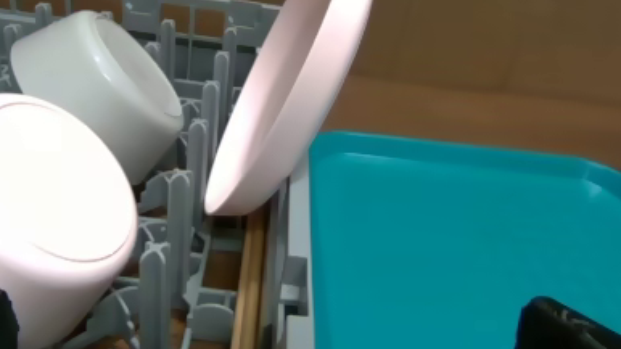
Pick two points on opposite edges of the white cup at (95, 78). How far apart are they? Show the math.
True size: about 10.2 cm
Endpoints: (39, 30), (172, 144)
Size in pixels = sqrt((172 - 39)^2 + (144 - 30)^2) = 175 px
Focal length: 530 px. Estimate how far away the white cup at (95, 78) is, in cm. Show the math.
Distance from the camera = focal length * true size / size in pixels = 530 * 10.2 / 175 = 30.9 cm
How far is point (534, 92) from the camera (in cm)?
63.4
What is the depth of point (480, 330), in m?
0.308
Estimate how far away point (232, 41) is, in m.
0.472
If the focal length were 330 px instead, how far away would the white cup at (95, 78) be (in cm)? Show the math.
Distance from the camera = focal length * true size / size in pixels = 330 * 10.2 / 175 = 19.2 cm
